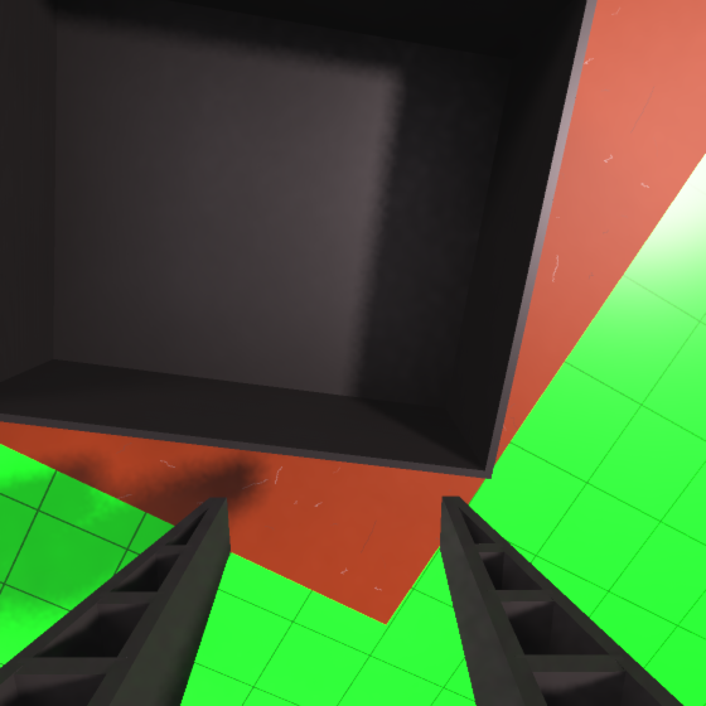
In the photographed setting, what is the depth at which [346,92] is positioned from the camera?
0.205 metres

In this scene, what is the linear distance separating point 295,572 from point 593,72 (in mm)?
266

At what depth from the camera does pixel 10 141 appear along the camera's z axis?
17.8cm

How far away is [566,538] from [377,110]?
224mm

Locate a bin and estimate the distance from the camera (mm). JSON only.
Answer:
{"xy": [279, 218], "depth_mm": 215}

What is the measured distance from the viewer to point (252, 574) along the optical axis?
10.12 inches

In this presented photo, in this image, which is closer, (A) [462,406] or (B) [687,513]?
(A) [462,406]

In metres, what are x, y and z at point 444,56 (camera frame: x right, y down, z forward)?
(0.037, -0.119, 0.203)

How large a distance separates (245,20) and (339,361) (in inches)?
5.59

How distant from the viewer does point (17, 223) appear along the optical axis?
0.187 metres

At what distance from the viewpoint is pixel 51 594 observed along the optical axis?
10.08 inches

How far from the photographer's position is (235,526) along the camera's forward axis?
0.250 meters

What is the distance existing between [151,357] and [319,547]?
124 millimetres

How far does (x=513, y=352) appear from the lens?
0.165 meters

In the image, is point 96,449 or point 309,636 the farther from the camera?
point 309,636

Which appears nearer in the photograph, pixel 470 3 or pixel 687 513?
pixel 470 3

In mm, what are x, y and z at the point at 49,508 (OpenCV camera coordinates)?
(-147, 75, 245)

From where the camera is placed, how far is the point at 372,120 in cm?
20.7
